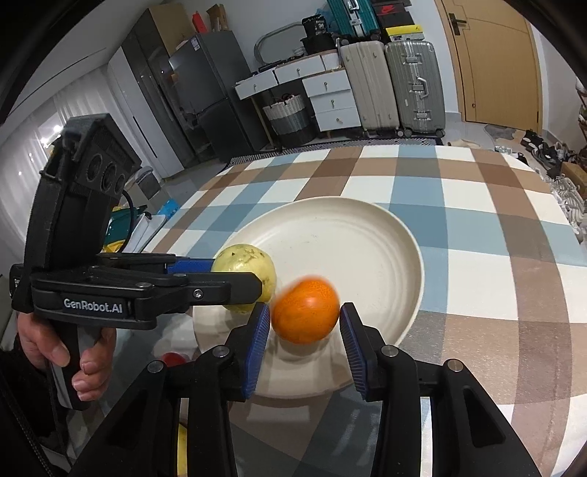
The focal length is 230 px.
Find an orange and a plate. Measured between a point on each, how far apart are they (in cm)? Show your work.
Orange: pixel (304, 313), depth ≈ 10.6 cm
Plate: pixel (351, 242), depth ≈ 20.8 cm
Gap across the image ≈ 5.9 cm
Depth gap = 20.8 − 10.6 = 10.2 cm
Distance = √(gap across the image² + depth gap²) = √(5.9² + 10.2²) = 11.8 cm
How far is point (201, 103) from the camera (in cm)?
168.4
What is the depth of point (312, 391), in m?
0.112
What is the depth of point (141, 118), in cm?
209.6
